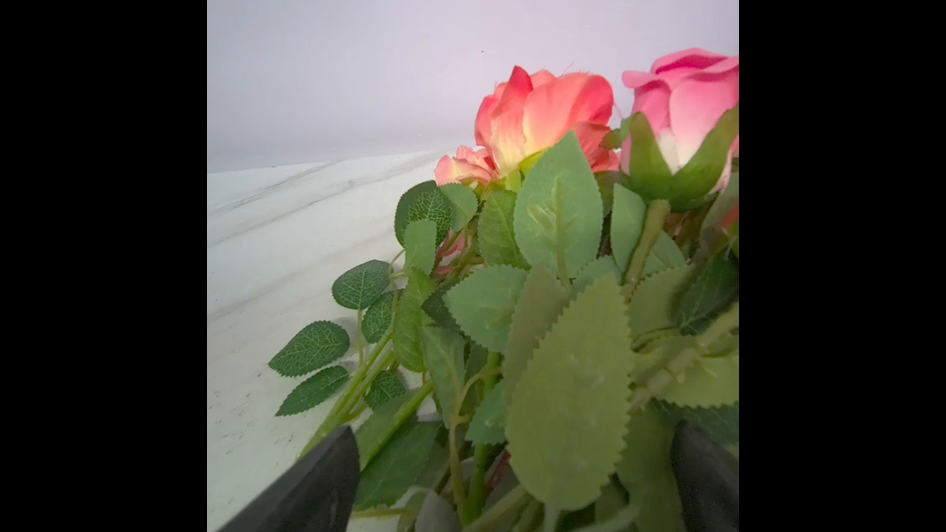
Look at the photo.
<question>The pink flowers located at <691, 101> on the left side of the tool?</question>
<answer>Nope</answer>
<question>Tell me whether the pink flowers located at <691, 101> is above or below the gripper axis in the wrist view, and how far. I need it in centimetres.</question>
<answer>Up: 8.2 cm</answer>
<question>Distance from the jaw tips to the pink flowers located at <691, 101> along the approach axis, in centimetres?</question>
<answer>6.6 cm</answer>
